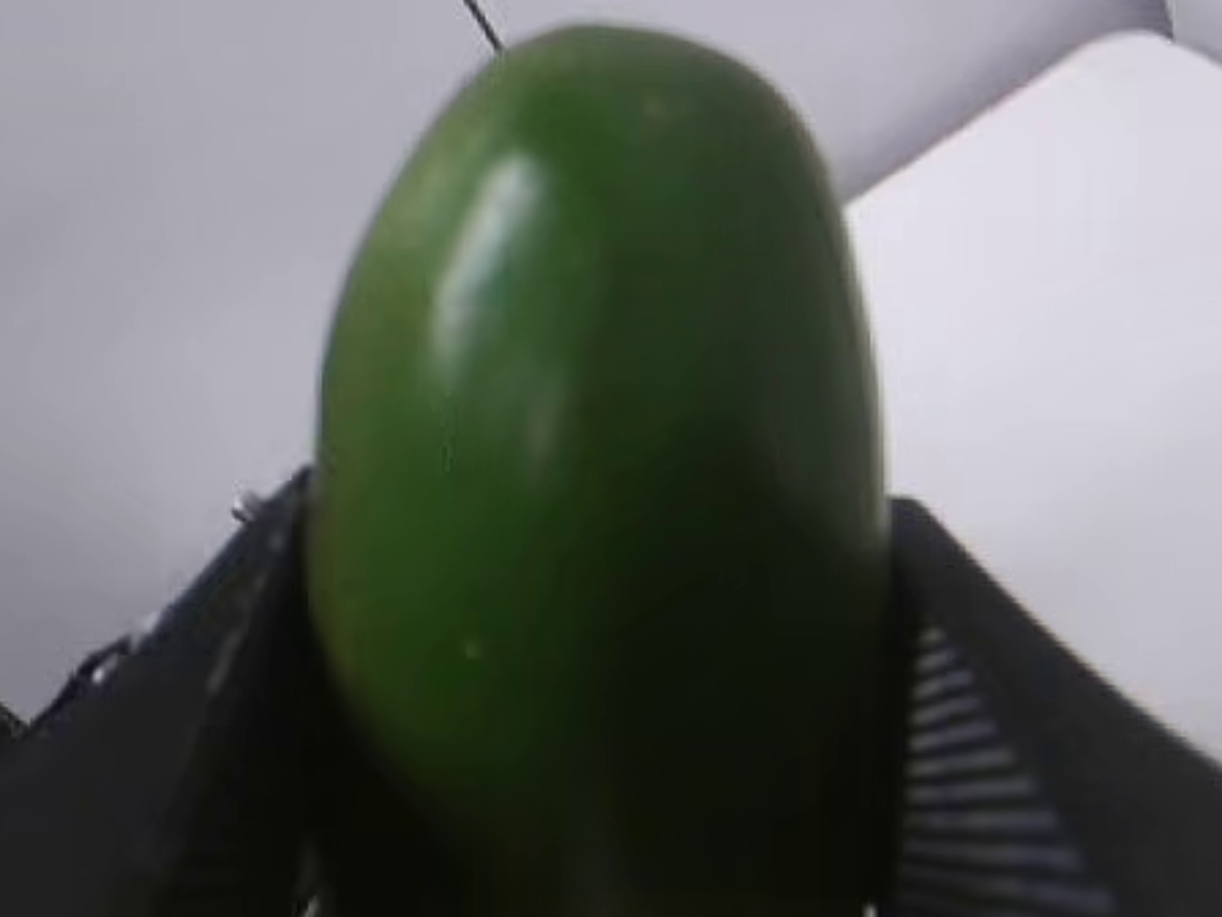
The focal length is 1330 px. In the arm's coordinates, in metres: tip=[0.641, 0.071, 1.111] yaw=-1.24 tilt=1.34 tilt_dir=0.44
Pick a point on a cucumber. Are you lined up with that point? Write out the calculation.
Cucumber: pixel (598, 517)
Going straight down, the gripper lands at: (590, 580)
Gap right in the picture ≈ 0.012 m
Gap up in the picture ≈ -0.020 m, ignoring height (the point only appears above the landing spot because of the viewpoint)
Picture right, in the arm's axes = (cos(yaw), sin(yaw)) = (cos(-1.24), sin(-1.24)) = (0.325, -0.946)
Picture up, in the arm's axes = (-sin(yaw), cos(yaw)) = (0.946, 0.325)
Move = gap right × picture right + gap up × picture up = 0.012 × (0.325, -0.946) + (-0.020) × (0.946, 0.325) = (-0.015, -0.018) m
Goal = tip + move = (0.641, 0.071) + (-0.015, -0.018) = (0.626, 0.053) m
Length of the move = √((-0.015)² + (-0.018)²) = 0.023 m
Lined up (within 0.02 m)? 0.023 ≥ 0.02, so no
